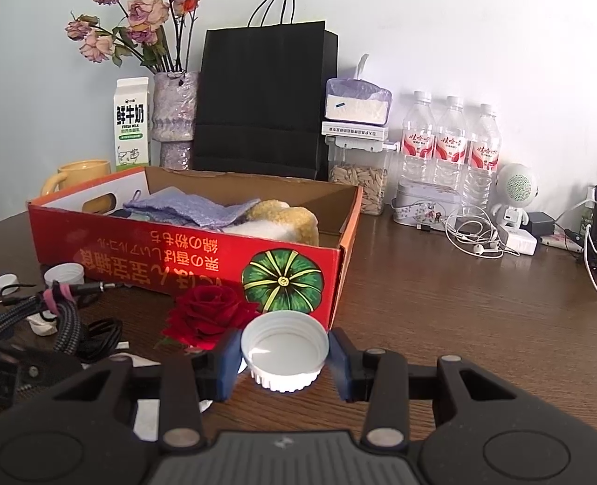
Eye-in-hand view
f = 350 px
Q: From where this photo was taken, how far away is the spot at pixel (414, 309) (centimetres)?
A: Maybe 29.7 centimetres.
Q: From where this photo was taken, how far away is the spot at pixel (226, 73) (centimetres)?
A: Maybe 58.9 centimetres.
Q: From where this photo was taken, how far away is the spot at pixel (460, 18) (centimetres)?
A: Maybe 50.7 centimetres.
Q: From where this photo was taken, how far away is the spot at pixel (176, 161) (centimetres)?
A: Maybe 68.4 centimetres.
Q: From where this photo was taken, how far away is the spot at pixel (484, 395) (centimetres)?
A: Maybe 7.3 centimetres.
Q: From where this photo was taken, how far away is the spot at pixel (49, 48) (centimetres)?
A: Maybe 82.7 centimetres.
